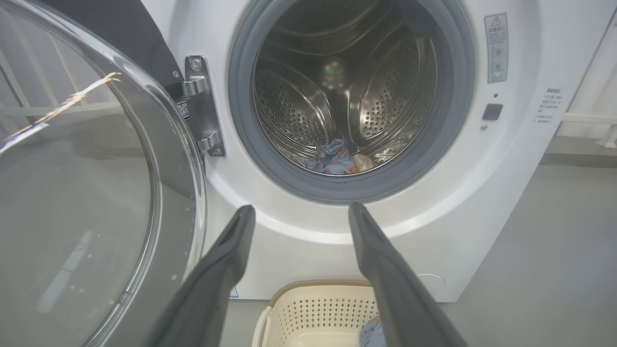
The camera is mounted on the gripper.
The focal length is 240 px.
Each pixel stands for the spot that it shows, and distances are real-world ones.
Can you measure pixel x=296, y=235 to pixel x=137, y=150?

28.8 centimeters.

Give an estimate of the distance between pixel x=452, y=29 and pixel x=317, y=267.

43.5 centimeters.

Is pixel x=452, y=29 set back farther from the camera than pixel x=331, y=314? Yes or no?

No.

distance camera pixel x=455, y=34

26.4 centimeters.

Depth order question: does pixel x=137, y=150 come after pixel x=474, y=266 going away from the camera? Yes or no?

No.

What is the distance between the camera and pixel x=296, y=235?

42.3 centimeters.

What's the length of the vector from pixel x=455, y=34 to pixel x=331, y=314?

51.4 centimeters.

